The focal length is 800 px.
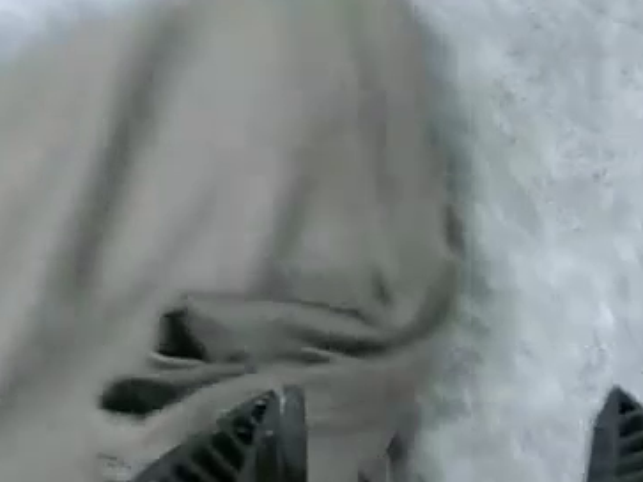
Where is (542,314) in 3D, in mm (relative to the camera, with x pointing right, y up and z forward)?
(59, -19, 211)

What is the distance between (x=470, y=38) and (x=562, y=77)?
26mm

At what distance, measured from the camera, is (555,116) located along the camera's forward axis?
0.679 ft

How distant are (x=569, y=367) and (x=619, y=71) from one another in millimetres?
78

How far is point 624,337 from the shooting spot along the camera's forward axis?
21.3 cm

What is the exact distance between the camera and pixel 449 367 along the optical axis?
21.1 cm

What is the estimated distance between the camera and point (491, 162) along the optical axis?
207 mm

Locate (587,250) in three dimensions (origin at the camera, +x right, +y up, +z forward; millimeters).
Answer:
(70, -3, 210)

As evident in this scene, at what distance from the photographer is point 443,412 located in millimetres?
212

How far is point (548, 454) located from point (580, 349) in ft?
0.097

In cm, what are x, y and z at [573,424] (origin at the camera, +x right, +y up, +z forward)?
(6.8, -4.9, 21.3)

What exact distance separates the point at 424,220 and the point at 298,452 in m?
0.098

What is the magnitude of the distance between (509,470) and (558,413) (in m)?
0.020

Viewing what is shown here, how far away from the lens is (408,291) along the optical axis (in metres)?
0.205

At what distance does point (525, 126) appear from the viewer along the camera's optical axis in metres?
0.207

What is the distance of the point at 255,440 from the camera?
113 millimetres

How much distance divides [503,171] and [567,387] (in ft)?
0.198

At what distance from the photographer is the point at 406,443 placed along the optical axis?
21.2 centimetres
